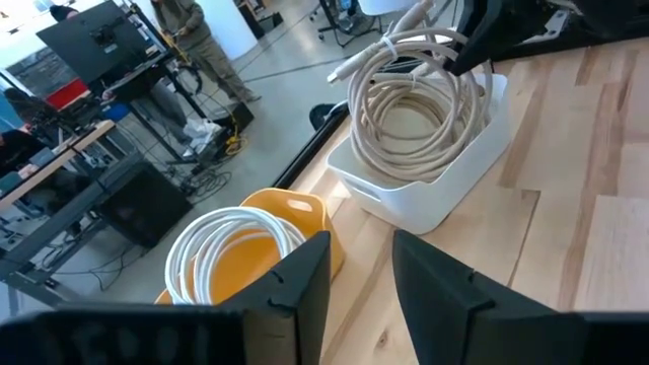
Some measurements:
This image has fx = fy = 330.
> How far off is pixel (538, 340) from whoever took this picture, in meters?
0.04
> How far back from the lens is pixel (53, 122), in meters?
2.57
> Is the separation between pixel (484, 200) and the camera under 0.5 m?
yes
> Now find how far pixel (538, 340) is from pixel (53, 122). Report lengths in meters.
3.39
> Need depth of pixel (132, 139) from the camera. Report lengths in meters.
2.83
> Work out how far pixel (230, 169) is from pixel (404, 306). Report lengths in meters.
2.88
